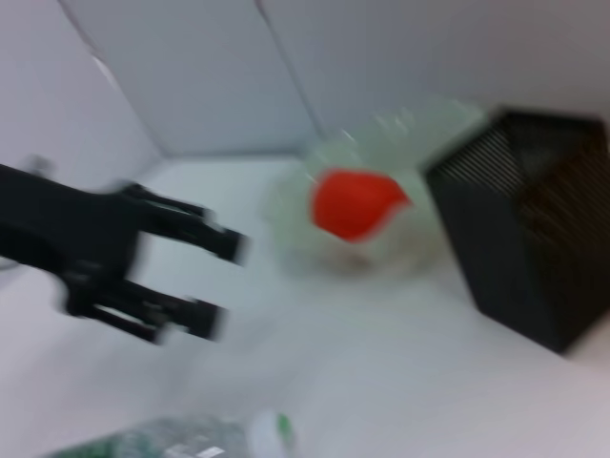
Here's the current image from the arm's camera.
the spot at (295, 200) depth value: 556 mm
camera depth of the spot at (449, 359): 365 mm
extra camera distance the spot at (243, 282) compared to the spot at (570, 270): 245 mm
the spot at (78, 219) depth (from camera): 318 mm
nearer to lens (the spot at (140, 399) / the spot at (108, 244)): The spot at (108, 244)
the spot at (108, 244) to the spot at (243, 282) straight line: 249 mm
